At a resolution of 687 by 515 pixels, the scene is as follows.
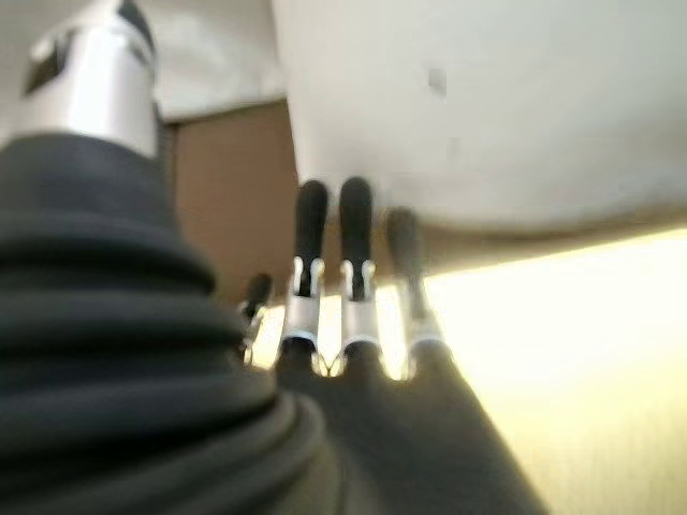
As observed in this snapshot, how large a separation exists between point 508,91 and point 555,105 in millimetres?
23

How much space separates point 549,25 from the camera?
0.529ft

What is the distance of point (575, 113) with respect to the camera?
0.554 feet

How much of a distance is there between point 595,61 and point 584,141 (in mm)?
36

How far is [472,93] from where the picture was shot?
0.568ft

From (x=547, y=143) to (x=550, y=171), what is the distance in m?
0.01

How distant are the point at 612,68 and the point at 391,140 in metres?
0.10

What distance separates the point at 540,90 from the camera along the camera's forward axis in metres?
0.17

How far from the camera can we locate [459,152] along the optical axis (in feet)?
0.59

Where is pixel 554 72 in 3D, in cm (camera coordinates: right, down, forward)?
(11.2, -7.8, 16.6)

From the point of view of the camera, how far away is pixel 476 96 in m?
0.17

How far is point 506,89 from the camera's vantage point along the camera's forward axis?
17.1 cm

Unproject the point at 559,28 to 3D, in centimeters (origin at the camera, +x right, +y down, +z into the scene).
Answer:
(11.1, -9.7, 16.1)

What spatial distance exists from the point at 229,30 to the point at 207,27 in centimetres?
1.5

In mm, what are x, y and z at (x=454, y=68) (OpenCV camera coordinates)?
(67, -84, 172)

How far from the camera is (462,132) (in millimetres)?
178

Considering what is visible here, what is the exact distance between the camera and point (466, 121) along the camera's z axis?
17.6cm
